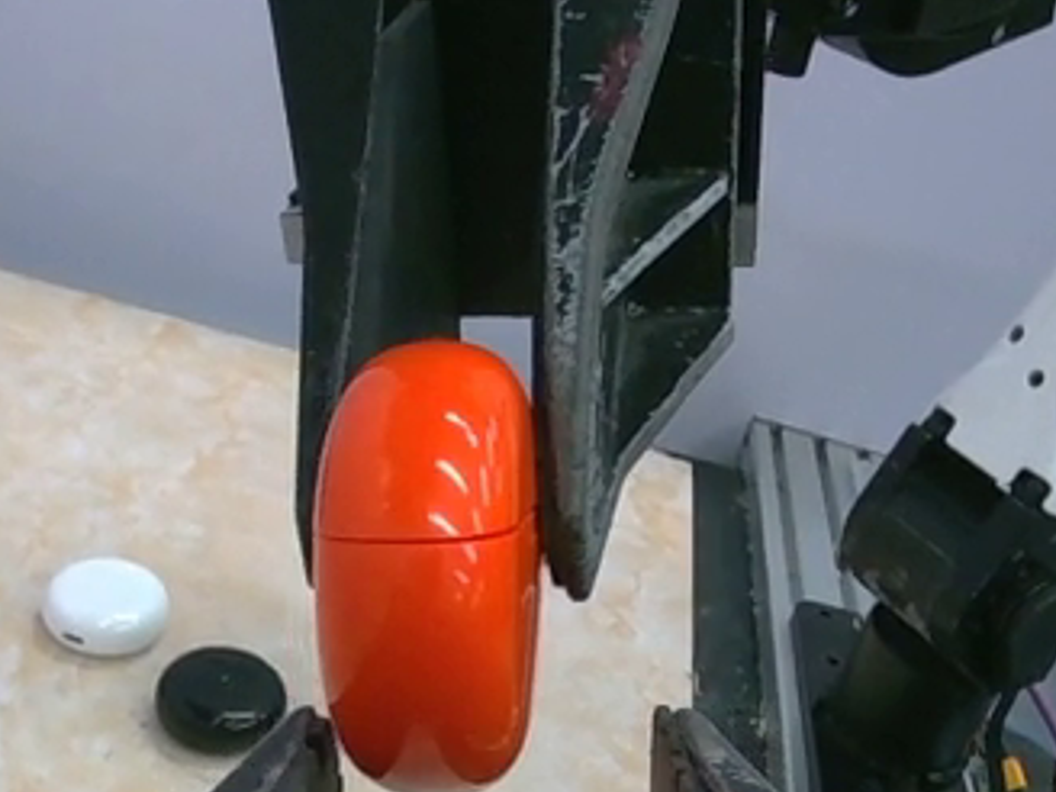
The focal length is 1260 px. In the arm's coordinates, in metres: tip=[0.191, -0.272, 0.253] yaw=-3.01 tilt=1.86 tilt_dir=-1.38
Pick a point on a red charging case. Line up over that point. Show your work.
Red charging case: pixel (426, 571)
Where the gripper would land: (497, 740)
Error right in the image ≈ -0.012 m
Error up in the image ≈ -0.018 m, ignoring height (the point only appears above the landing spot because of the viewpoint)
Image right, in the arm's axes = (cos(yaw), sin(yaw)) = (cos(-3.01), sin(-3.01)) = (-0.991, -0.131)
Image up, in the arm's axes = (-sin(yaw), cos(yaw)) = (0.131, -0.991)
Move = error right · image right + error up · image up = -0.012 · (-0.991, -0.131) + (-0.018) · (0.131, -0.991) = (0.010, 0.019) m
New position = tip + move = (0.191, -0.272) + (0.010, 0.019) = (0.201, -0.253) m
Length of the move = √(0.010² + 0.019²) = 0.021 m
Lined up already (within 0.02 m)? 0.021 ≥ 0.02, so no
